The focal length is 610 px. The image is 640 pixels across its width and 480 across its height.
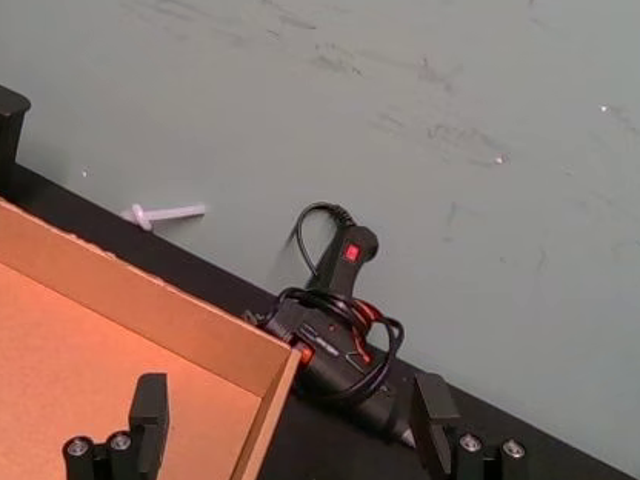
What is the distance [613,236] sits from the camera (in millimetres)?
374

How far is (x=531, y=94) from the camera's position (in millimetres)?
353

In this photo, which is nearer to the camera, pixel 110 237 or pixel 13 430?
pixel 13 430

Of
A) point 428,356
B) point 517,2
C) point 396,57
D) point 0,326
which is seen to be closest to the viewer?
point 0,326

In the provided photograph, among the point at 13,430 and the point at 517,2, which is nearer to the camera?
the point at 13,430

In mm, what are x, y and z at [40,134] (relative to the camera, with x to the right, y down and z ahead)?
(-213, -80, 443)

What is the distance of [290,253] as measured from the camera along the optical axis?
0.430m

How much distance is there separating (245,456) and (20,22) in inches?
13.41

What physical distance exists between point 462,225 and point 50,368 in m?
0.256

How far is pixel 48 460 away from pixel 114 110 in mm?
251

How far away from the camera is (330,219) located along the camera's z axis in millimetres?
414

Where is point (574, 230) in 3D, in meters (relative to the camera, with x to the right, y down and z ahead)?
(0.153, -0.007, 0.377)

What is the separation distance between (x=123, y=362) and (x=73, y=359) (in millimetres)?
27

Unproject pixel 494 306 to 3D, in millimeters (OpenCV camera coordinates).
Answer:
(113, 43, 408)

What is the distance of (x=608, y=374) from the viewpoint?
0.407 m

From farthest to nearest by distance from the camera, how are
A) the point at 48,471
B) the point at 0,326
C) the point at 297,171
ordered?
the point at 297,171
the point at 0,326
the point at 48,471

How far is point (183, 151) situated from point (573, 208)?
0.835 ft

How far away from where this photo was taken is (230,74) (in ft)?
1.280

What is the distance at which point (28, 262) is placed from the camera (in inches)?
13.46

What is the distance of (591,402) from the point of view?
1.370ft

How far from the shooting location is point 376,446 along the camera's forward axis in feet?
1.140

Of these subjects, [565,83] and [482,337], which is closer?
[565,83]

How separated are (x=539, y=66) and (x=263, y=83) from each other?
0.541 ft
